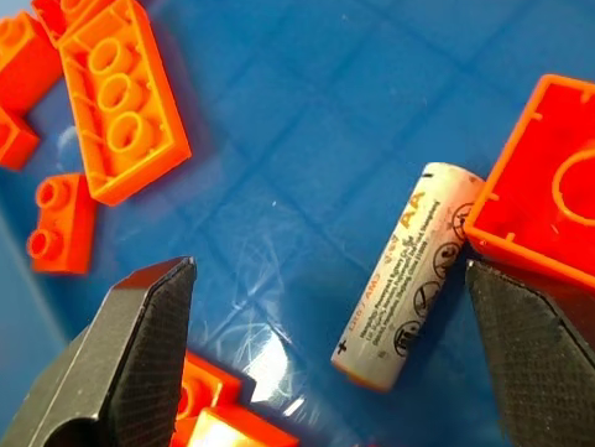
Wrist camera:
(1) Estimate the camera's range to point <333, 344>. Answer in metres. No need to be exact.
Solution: Roughly 0.12 metres from the viewpoint.
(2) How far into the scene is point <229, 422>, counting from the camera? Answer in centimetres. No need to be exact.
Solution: Point <229, 422> sits about 11 centimetres away.
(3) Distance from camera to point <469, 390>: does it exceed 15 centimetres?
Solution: No.
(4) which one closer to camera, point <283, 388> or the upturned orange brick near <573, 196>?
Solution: Going with the upturned orange brick near <573, 196>.
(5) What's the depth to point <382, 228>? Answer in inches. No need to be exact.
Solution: About 5 inches from the camera.
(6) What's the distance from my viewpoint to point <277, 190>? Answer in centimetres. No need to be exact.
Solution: Close to 14 centimetres.
